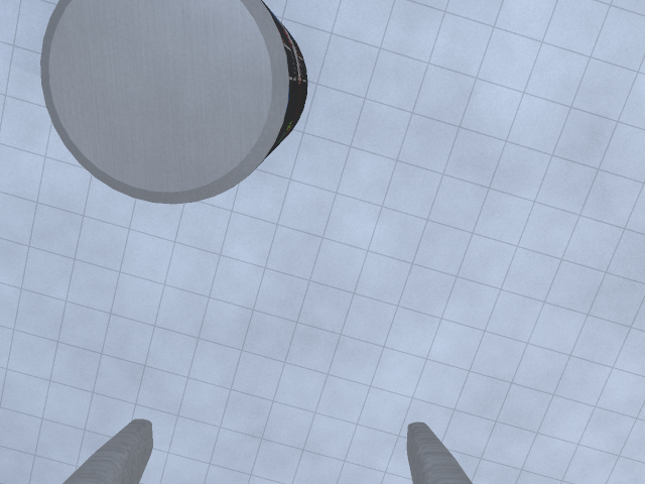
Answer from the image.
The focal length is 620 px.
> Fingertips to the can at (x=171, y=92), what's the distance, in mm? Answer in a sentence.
Right now, the can at (x=171, y=92) is 92 mm from the gripper tips.
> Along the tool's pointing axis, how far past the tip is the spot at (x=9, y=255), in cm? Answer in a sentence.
Depth-wise, along the approach, the spot at (x=9, y=255) lies in front of the fingers by 15.2 cm.
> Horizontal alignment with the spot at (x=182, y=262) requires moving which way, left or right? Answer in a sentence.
Relative to the end effector, the spot at (x=182, y=262) falls on the left.
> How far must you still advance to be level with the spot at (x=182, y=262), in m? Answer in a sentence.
The approach-axis offset between the TCP and the spot at (x=182, y=262) is 0.151 m.
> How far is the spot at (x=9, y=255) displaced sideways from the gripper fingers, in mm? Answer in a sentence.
The left/right displacement of the spot at (x=9, y=255) relative to the tool tip is 142 mm to the left.
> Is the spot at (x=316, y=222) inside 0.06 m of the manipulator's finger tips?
No.
